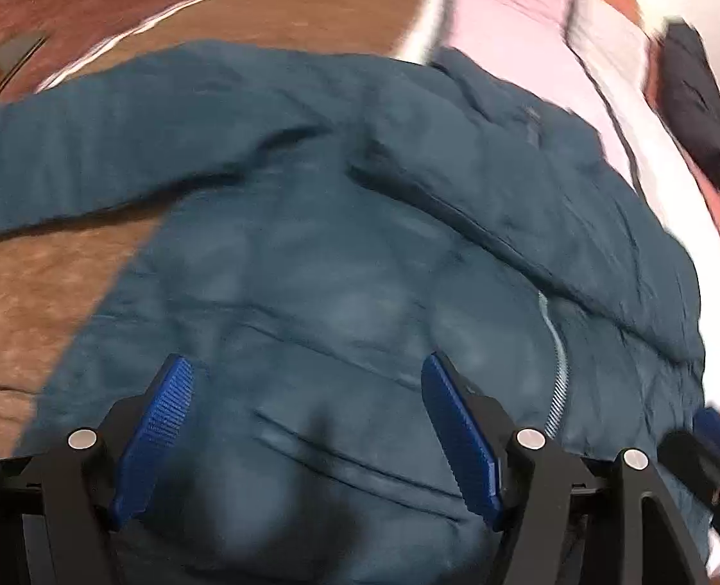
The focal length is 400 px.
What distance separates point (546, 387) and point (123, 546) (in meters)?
0.250

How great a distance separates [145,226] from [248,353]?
12.6 centimetres

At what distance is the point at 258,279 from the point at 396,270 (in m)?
0.081

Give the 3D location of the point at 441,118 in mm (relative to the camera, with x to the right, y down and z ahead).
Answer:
(66, -132, 283)

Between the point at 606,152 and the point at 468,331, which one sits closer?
the point at 468,331

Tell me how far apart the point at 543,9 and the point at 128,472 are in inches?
51.65

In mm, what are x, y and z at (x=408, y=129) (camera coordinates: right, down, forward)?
(37, -115, 268)

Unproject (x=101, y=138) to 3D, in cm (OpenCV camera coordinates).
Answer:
(-17.9, -10.8, 22.2)

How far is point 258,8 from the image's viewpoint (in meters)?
0.423

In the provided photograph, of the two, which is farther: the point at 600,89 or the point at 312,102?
the point at 600,89

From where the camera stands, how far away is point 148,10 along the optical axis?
0.364m

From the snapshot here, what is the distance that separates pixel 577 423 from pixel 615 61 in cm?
122.6

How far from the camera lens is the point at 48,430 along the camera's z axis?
13.2 centimetres

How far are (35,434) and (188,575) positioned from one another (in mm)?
96

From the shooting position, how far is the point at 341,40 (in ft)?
1.392

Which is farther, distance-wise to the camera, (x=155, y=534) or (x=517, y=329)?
(x=517, y=329)

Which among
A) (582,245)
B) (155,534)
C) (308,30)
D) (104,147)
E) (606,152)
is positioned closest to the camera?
(155,534)

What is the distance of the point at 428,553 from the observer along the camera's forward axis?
0.174 m

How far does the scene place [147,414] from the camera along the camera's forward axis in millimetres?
78

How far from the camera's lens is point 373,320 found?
219mm

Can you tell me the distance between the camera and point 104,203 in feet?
0.692

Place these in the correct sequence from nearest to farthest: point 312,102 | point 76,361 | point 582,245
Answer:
point 76,361 < point 312,102 < point 582,245

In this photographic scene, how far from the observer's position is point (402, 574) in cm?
16.7
